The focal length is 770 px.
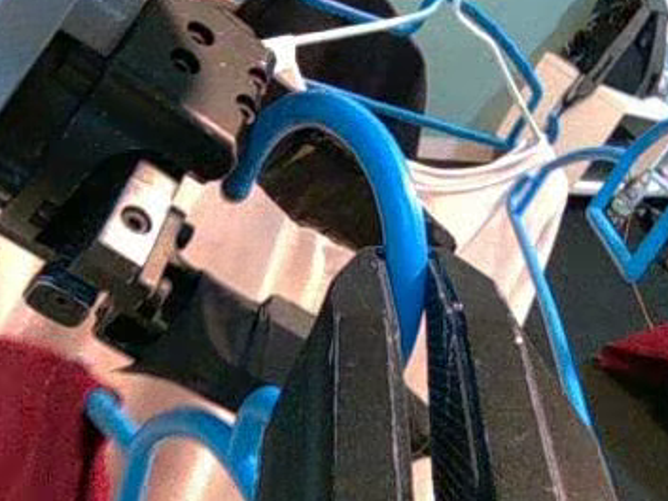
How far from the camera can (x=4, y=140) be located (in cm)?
13.8

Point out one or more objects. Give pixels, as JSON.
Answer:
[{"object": "blue hanger", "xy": [396, 188]}]

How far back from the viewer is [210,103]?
0.14 meters

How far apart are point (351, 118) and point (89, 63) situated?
0.176 ft

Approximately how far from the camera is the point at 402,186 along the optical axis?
10.6 cm

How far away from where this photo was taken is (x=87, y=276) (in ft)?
0.47

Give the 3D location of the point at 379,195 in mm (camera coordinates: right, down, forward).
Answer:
(6, -8, 107)

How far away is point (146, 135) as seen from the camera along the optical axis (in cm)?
14.1

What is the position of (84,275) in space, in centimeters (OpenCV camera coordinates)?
(-4.7, 0.4, 14.3)

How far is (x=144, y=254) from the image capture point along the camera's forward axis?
0.465 ft

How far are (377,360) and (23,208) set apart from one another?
3.76 inches

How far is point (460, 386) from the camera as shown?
0.268 ft

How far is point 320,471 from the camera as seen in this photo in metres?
0.07
